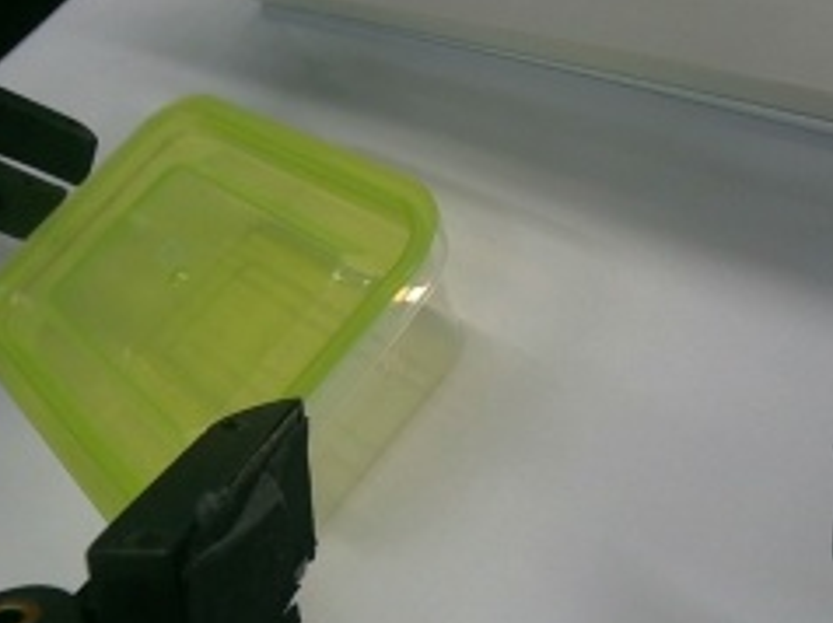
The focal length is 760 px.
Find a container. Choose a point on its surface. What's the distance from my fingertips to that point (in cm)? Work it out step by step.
Where the fingertips would meet: at (569, 446), depth ≈ 11.2 cm
Container: at (225, 285), depth ≈ 25.9 cm
Ahead = object depth - fingertip depth = 25.9 - 11.2 = 14.7 cm
Right of the fingertips ≈ -10.6 cm
Down from the fingertips ≈ -4.6 cm
Total distance = √(ahead² + right² + down²) = √(14.7² + (-10.6)² + (-4.6)²) = 18.7 cm
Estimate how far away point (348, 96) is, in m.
0.313
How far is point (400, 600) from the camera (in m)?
0.197
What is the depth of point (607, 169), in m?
0.243
